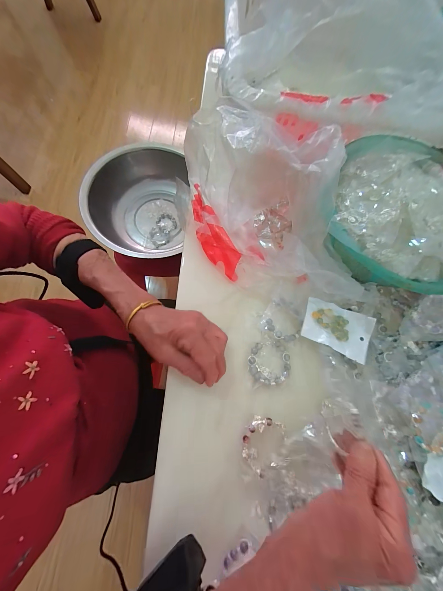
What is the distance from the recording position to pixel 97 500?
33.71 inches

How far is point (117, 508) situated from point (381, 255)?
3.651 feet

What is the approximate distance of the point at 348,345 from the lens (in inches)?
11.65

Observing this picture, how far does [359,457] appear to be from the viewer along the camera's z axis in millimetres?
195

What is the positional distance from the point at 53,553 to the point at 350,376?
3.976 feet

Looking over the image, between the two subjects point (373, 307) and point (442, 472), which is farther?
point (373, 307)

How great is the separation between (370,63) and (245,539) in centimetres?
73.9

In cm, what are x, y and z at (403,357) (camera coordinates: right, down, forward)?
(26.8, 9.1, 31.4)

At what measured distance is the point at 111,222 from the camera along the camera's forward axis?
0.632m

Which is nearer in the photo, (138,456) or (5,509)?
(5,509)

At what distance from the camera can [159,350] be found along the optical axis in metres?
0.241

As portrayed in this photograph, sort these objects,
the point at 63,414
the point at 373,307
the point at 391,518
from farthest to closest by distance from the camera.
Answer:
the point at 373,307
the point at 63,414
the point at 391,518

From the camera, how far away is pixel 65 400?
0.228 m

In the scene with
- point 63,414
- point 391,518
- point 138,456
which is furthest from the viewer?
point 138,456

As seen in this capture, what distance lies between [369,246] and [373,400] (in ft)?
0.642

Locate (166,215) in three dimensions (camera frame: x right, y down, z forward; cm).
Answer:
(-17.7, -25.8, 68.4)

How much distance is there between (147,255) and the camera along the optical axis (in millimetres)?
540

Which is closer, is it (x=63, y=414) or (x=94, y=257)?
(x=63, y=414)

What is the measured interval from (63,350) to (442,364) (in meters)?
0.499

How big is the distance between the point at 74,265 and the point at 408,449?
500 millimetres

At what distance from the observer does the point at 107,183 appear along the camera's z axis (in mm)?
591

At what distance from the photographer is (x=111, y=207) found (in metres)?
0.614

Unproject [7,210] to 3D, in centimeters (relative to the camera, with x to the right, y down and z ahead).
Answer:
(-26.1, -10.3, 25.9)
